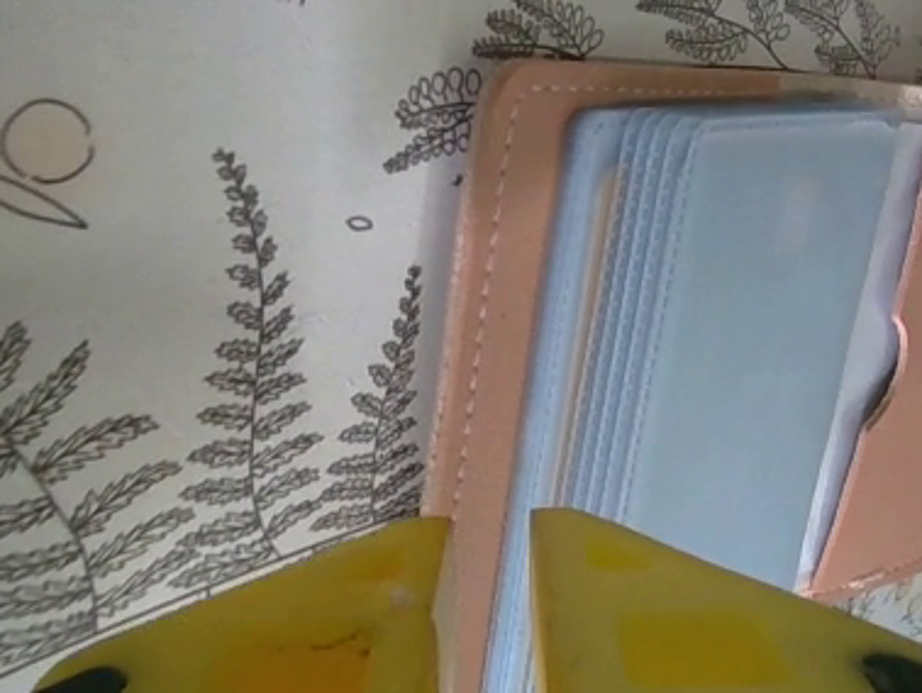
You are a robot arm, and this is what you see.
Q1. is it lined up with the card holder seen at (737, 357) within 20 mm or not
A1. no

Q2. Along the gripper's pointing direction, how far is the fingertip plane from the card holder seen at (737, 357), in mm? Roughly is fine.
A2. 41 mm

